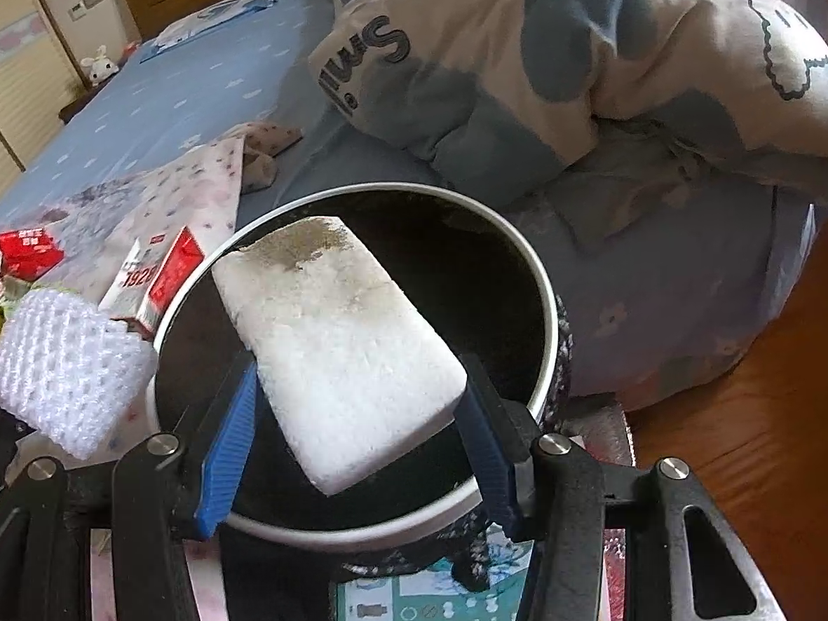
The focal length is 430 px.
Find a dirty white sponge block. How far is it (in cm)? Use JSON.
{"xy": [358, 377], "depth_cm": 10.4}
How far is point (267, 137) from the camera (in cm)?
52.3
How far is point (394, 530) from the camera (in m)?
0.119
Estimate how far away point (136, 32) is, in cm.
203.2
